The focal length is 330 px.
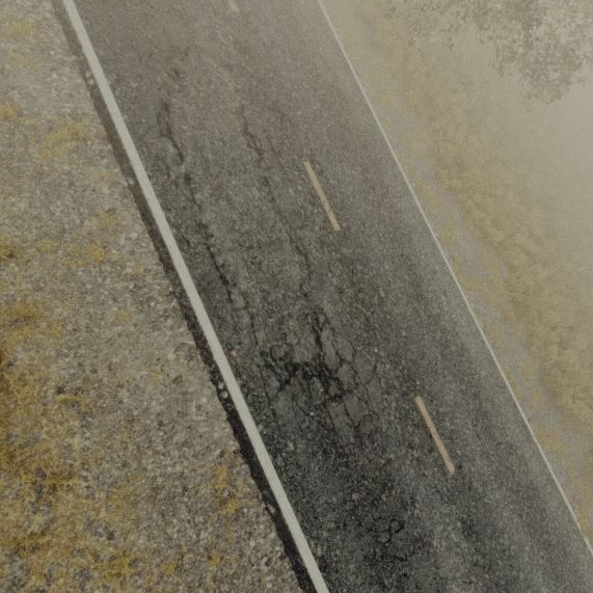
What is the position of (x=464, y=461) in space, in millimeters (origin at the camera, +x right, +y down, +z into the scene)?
(3769, 3703, 7626)

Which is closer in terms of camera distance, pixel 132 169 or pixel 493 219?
pixel 132 169

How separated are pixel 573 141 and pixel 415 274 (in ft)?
65.7

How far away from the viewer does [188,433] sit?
16.8ft

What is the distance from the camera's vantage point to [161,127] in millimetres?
6046

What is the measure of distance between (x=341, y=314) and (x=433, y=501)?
4188 mm

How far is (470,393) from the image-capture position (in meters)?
8.45

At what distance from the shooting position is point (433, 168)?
1108 cm

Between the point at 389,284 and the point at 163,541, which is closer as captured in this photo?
the point at 163,541

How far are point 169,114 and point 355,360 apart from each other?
237 inches

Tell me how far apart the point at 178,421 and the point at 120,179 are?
4.11 meters

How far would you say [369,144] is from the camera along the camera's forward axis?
30.2 feet

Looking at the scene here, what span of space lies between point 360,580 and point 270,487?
2.28 m

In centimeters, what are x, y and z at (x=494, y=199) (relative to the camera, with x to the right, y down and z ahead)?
(743, -363, 1252)

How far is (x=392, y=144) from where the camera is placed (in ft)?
33.2

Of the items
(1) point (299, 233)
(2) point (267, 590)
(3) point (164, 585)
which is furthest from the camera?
(1) point (299, 233)

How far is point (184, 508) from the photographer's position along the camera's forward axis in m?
4.83

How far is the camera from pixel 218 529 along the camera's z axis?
4.99m

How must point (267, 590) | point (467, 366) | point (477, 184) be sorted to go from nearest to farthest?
point (267, 590)
point (467, 366)
point (477, 184)

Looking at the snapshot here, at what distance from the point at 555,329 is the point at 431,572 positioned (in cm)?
995

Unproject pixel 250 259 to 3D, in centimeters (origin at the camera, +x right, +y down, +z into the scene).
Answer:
(-87, -71, 624)

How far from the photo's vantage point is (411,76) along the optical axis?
1182cm
